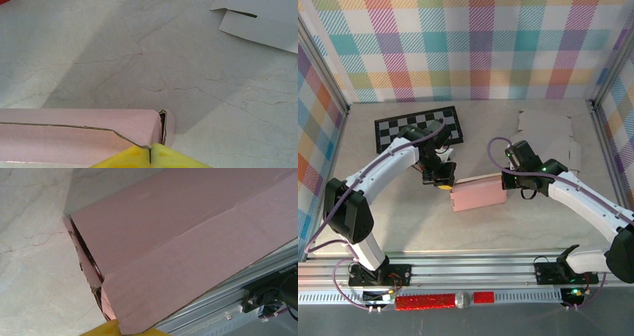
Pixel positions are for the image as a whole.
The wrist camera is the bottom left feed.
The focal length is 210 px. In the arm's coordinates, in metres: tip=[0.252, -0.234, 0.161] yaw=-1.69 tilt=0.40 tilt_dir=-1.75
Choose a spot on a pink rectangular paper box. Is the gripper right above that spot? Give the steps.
Pink rectangular paper box: at (185, 244)
Where the gripper would land: (65, 224)
Error right in the image ≈ 0.036 m
Error up in the image ≈ 0.030 m (as if seen from straight overhead; perspective puts the point's pixel below the landing spot)
Image right, in the arm's axes = (cos(yaw), sin(yaw)) = (cos(-1.69), sin(-1.69)) = (-0.119, -0.993)
Image up, in the arm's axes = (-sin(yaw), cos(yaw)) = (0.993, -0.119)
Move = error right × image right + error up × image up = 0.036 × (-0.119, -0.993) + 0.030 × (0.993, -0.119) = (0.026, -0.039) m
Goal = tip + move = (0.252, -0.234) + (0.026, -0.039) = (0.278, -0.273) m
Distance to move = √(0.026² + (-0.039)²) = 0.047 m
Lined up (within 0.02 m)? 0.047 ≥ 0.02, so no
